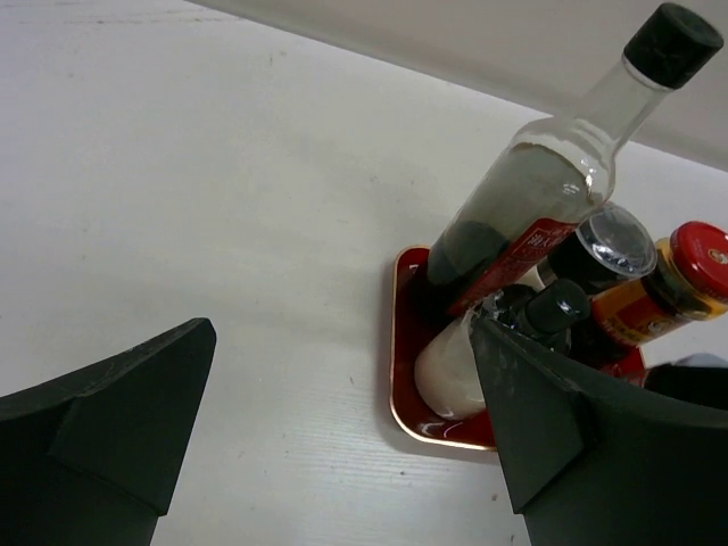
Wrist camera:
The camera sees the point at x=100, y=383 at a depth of 0.09 m.
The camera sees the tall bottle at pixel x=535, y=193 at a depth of 0.25 m.
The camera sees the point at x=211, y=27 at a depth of 0.50 m.
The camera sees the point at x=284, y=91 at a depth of 0.48 m.
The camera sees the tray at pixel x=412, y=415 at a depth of 0.32 m.
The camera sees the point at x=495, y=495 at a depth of 0.32 m.
